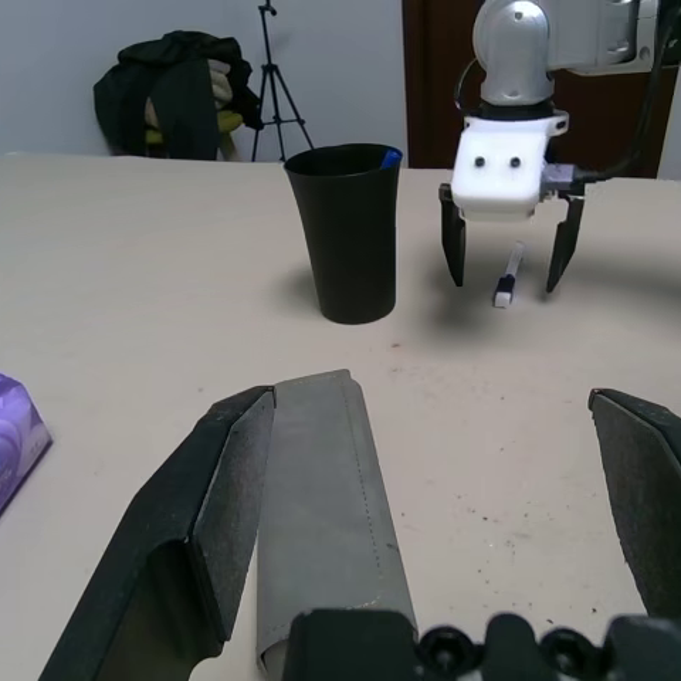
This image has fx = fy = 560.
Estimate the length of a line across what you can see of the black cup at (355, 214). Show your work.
Physical size ≈ 13.0 cm
Edges: (338, 146), (381, 316)
Size in pixels = √((381 − 338)² + (316 − 146)²) = 175 px
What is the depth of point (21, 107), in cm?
144.8
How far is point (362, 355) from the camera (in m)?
0.382
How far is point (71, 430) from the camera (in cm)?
33.5
